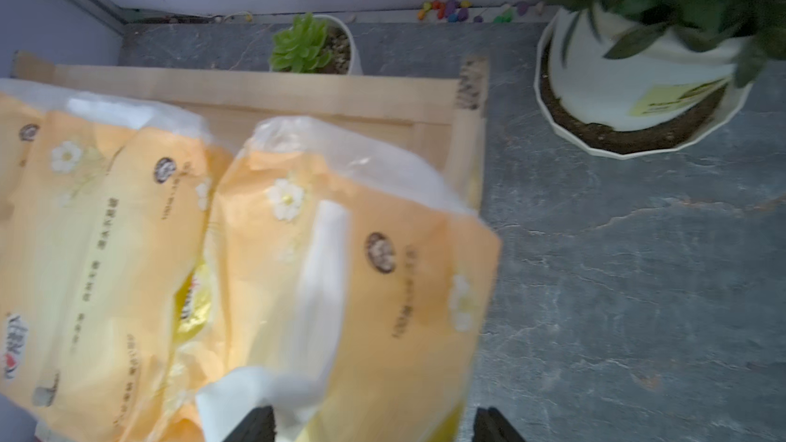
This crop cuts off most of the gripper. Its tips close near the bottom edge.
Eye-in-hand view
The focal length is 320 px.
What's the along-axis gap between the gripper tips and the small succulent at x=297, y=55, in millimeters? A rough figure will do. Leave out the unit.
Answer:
266
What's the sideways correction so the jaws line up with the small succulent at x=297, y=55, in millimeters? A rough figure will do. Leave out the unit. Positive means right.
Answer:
-68
